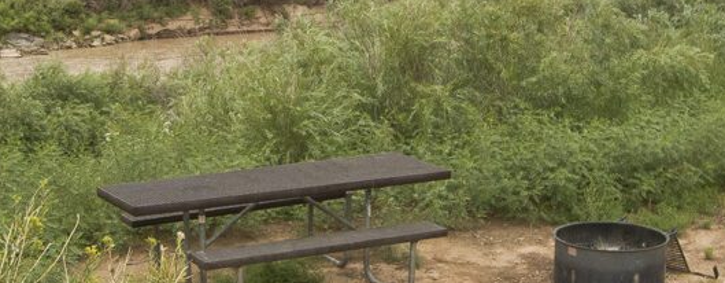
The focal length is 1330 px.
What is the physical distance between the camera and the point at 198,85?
9.97 m

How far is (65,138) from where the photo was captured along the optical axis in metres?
9.47

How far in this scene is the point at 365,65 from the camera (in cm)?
929

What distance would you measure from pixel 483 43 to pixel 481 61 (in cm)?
15

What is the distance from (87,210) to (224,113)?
6.59 ft

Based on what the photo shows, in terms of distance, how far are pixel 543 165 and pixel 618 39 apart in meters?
2.89

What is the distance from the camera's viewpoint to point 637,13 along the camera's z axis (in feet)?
45.8

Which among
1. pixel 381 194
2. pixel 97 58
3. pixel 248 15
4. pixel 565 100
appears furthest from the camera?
pixel 248 15

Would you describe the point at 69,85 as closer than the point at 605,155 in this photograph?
No

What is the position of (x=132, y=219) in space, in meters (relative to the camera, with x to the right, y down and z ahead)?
(-1.14, 0.38, 6.57)

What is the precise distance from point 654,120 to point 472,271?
7.43 feet

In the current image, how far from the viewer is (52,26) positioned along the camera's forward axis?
21.7 metres

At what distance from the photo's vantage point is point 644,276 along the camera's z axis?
6.34m

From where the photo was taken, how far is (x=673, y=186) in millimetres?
8119

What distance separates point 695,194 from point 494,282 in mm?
2018

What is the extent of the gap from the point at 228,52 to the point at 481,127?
2796mm

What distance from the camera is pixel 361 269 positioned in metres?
6.86

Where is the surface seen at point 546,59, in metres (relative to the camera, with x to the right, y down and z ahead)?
(1.24, -0.55, 9.05)

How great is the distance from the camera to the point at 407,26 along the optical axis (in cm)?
926

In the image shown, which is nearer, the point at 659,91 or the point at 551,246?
the point at 551,246

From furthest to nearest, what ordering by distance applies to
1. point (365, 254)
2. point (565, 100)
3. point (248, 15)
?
1. point (248, 15)
2. point (565, 100)
3. point (365, 254)

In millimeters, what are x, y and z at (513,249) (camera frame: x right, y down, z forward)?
(813, 580, 7270)

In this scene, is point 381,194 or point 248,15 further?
point 248,15
